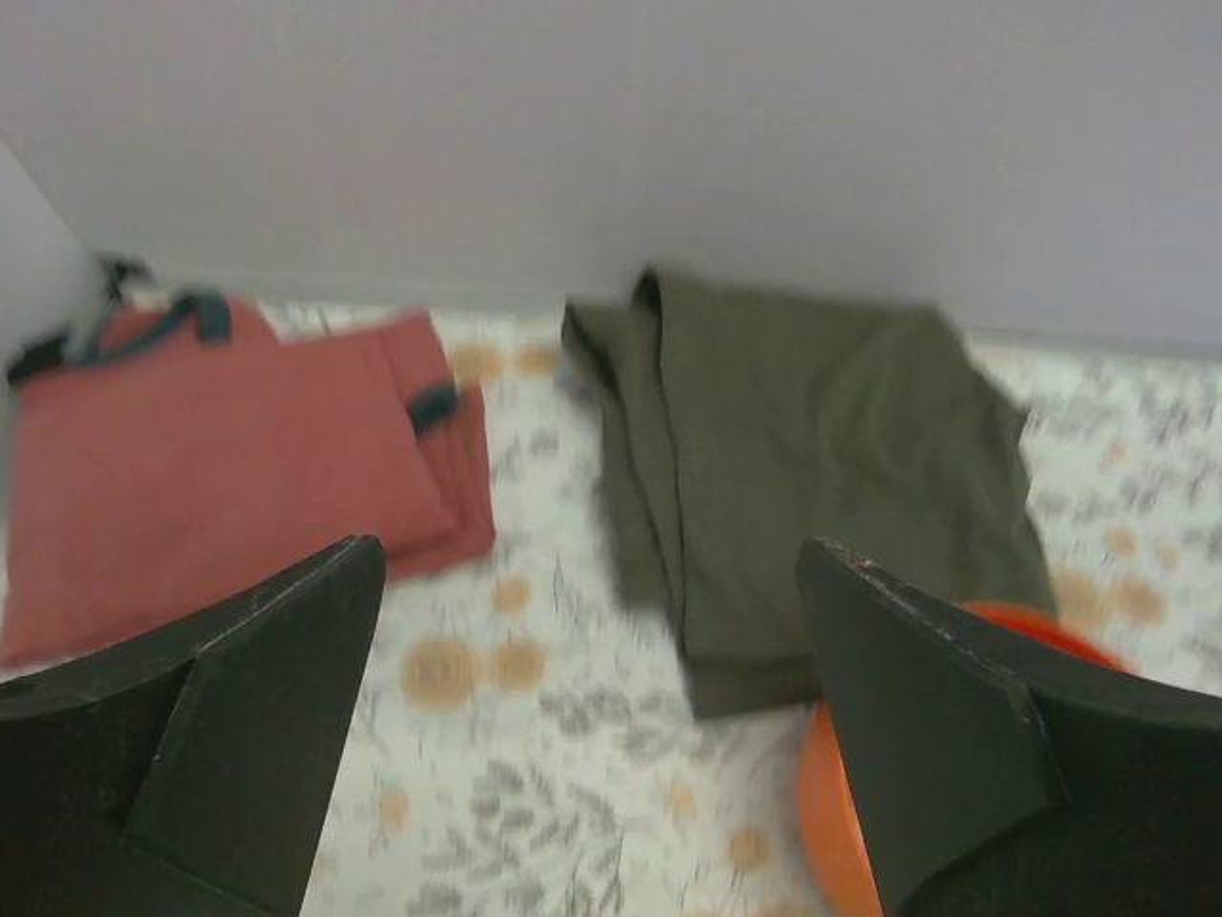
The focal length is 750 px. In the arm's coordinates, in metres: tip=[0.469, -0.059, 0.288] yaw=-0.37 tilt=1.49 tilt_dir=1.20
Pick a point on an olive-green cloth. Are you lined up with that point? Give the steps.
Olive-green cloth: pixel (774, 419)
Spot straight below the gripper: (551, 808)
Error right in the image ≈ 0.121 m
Error up in the image ≈ 0.208 m
Image right, in the arm's axes = (cos(yaw), sin(yaw)) = (cos(-0.37), sin(-0.37)) = (0.932, -0.362)
Image up, in the arm's axes = (-sin(yaw), cos(yaw)) = (0.362, 0.932)
Move = error right × image right + error up × image up = 0.121 × (0.932, -0.362) + 0.208 × (0.362, 0.932) = (0.188, 0.150) m
Target = tip + move = (0.469, -0.059) + (0.188, 0.150) = (0.657, 0.091) m
Length of the move = √(0.188² + 0.150²) = 0.241 m
Lined up (within 0.02 m)? 0.241 ≥ 0.02, so no
